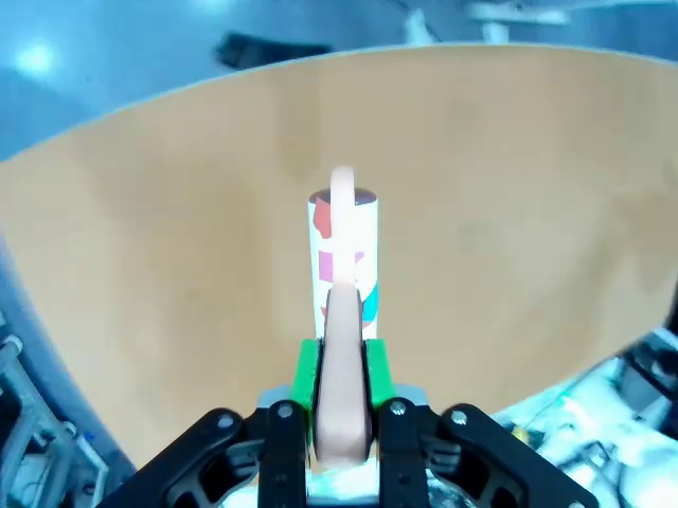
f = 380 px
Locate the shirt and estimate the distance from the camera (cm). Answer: I can't see the shirt here.
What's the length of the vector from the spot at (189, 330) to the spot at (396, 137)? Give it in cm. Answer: 33.1 cm
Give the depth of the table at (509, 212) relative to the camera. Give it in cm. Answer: 46.6 cm
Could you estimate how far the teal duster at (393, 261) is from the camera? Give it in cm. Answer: I can't answer that: there isn't a teal duster in the photo.
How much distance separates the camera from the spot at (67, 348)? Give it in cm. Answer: 40.7 cm
